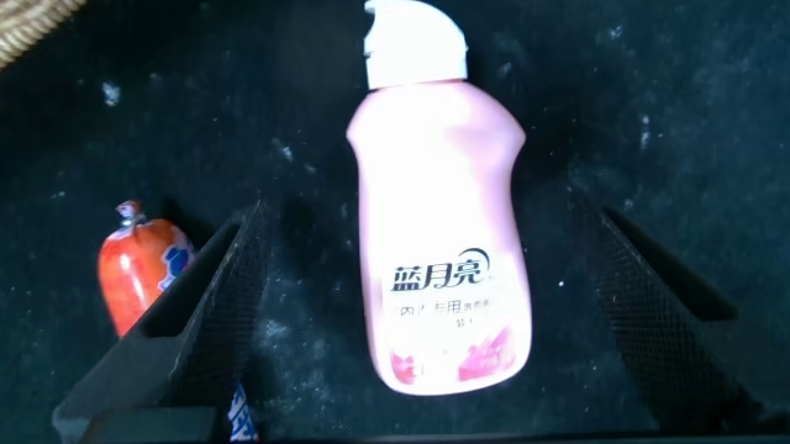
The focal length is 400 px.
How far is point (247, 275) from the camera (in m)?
0.101
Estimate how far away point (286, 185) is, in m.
0.134
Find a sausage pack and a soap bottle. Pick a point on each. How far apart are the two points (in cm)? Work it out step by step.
Sausage pack: pixel (137, 264), depth ≈ 11.3 cm
Soap bottle: pixel (432, 234), depth ≈ 11.6 cm
Gap across the image ≈ 8.5 cm
Depth gap = 11.6 - 11.3 = 0.3 cm
Distance = sqrt(gap across the image^2 + depth gap^2) = sqrt(8.5^2 + 0.3^2) = 8.5 cm
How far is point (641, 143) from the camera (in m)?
0.139
